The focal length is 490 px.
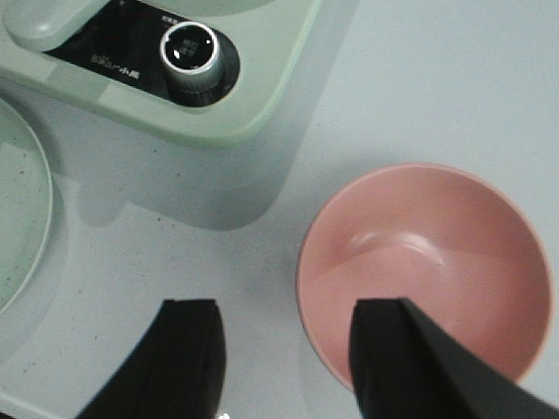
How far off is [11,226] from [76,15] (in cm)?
14.7

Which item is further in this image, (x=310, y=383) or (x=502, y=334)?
(x=310, y=383)

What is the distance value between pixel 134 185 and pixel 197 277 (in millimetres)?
76

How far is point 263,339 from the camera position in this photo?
1.009ft

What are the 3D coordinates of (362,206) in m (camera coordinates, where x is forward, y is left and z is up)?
(0.280, -0.048, 0.002)

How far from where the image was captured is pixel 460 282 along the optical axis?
0.295 metres

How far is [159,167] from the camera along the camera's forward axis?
331 mm

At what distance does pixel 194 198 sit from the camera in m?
0.327

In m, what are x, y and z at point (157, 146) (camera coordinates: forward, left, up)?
(0.335, 0.084, 0.043)

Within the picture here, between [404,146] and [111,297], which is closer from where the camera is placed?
[111,297]

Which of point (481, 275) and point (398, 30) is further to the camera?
point (398, 30)

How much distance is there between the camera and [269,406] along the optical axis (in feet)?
0.979

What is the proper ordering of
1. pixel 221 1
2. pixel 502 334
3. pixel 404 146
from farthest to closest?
pixel 404 146
pixel 221 1
pixel 502 334

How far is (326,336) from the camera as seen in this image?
287 mm

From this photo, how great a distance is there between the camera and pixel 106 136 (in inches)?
13.20

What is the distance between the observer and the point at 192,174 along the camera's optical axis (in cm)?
33.1

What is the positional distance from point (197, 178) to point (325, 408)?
168 mm

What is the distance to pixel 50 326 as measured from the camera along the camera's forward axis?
30.6cm

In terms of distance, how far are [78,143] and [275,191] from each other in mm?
139

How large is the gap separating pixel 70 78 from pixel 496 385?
0.903 feet

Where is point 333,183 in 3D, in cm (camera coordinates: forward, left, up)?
(33.3, -3.7, 1.8)

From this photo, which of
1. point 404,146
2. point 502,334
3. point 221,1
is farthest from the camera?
point 404,146

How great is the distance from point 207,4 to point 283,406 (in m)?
0.247
